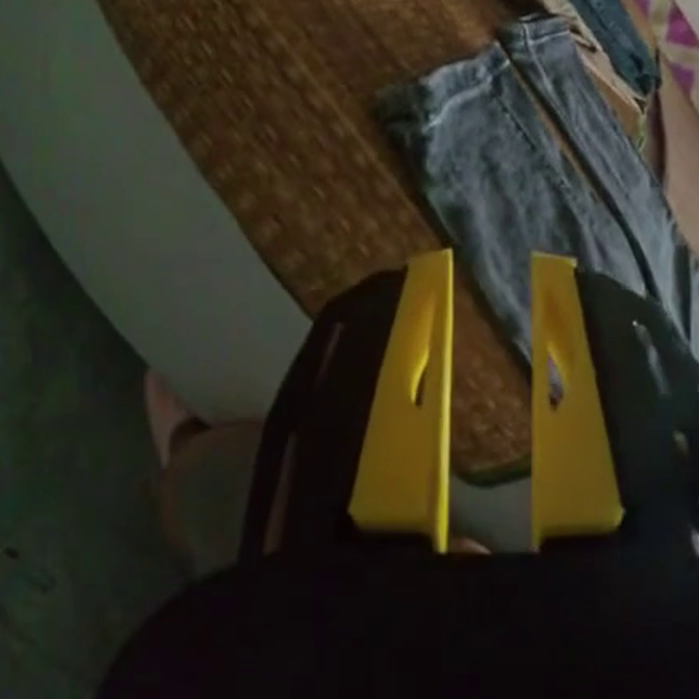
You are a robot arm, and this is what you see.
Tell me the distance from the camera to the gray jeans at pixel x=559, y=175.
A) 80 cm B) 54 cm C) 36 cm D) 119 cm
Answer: C) 36 cm
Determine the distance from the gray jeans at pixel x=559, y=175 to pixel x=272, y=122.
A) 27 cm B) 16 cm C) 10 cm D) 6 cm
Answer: A) 27 cm
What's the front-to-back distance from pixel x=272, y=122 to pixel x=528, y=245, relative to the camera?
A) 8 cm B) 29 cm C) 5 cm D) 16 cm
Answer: A) 8 cm
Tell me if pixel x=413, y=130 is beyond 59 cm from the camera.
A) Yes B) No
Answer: B) No
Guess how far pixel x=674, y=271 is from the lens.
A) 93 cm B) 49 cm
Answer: B) 49 cm
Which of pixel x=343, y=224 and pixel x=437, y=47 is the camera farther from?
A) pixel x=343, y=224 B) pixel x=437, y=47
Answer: B) pixel x=437, y=47
